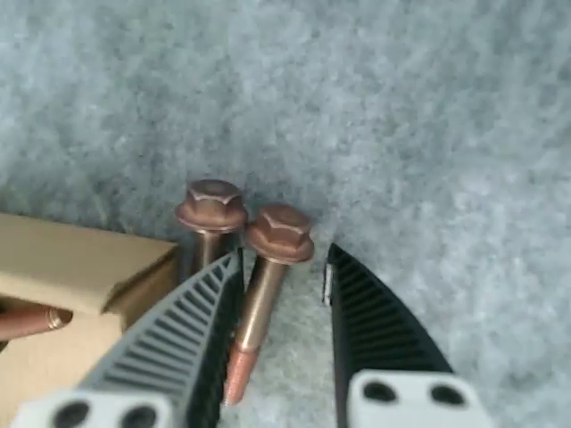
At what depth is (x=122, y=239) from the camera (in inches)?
5.68

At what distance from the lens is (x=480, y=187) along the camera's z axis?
0.402ft

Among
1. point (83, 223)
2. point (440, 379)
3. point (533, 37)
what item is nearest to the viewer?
point (440, 379)

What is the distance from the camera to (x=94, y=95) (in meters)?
0.140

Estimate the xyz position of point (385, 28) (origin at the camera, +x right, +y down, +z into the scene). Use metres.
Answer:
(0.029, -0.054, 0.115)

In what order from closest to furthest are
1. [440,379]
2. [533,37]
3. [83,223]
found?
1. [440,379]
2. [533,37]
3. [83,223]

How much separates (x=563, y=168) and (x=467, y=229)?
0.102 ft

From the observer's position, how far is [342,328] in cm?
9.6

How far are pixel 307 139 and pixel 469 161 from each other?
49 millimetres

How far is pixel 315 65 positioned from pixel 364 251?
6.1 centimetres

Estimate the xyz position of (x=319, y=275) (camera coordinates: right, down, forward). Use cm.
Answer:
(1.2, 2.0, 14.0)

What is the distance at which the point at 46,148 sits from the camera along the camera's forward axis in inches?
5.86

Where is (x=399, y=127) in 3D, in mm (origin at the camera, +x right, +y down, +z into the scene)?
(35, -27, 122)

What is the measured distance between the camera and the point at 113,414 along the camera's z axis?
0.230 ft

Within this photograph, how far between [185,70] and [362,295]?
9.0 centimetres

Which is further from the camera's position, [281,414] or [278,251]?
[281,414]

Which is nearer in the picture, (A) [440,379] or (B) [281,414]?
(A) [440,379]

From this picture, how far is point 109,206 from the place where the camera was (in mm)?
151

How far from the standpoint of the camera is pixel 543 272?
0.127 metres

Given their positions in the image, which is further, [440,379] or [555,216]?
[555,216]

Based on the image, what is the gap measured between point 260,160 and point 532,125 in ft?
0.265

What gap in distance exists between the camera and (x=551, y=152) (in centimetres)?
11.6

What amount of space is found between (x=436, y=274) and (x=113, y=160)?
11.9 cm
